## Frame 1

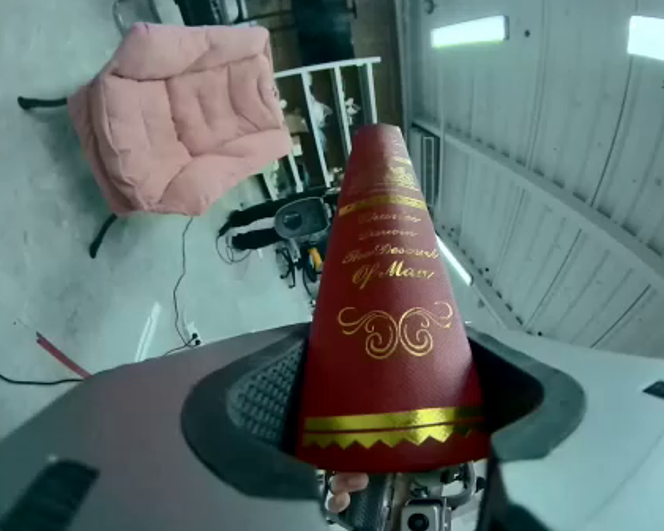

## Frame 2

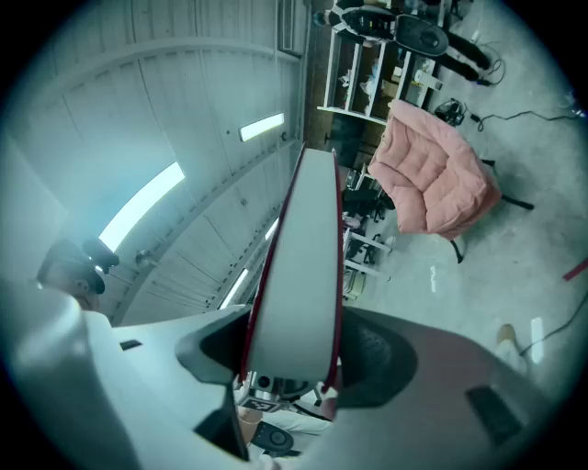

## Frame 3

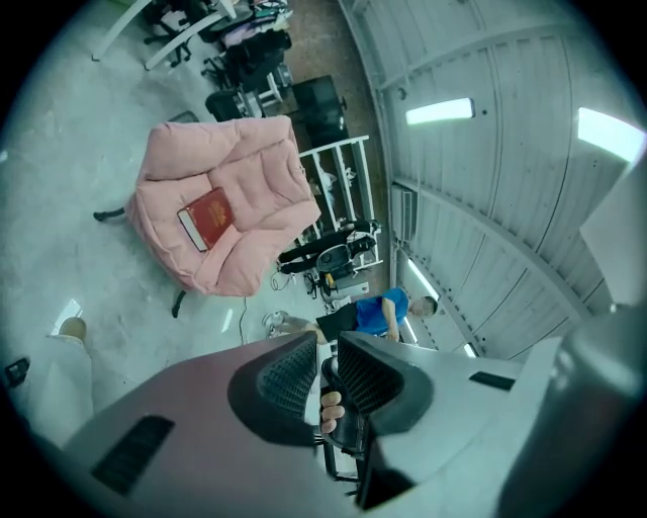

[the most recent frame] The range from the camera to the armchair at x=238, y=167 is 598 mm.
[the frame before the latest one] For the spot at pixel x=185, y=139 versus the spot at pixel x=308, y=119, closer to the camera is the spot at pixel x=185, y=139.
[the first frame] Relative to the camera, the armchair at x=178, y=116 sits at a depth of 781 mm.
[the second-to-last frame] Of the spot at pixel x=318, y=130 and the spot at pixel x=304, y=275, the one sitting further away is the spot at pixel x=318, y=130.
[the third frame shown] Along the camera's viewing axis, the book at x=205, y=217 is 443 mm out.
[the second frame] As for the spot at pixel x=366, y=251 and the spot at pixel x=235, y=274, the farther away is the spot at pixel x=235, y=274.
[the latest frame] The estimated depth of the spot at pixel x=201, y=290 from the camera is 418 mm.
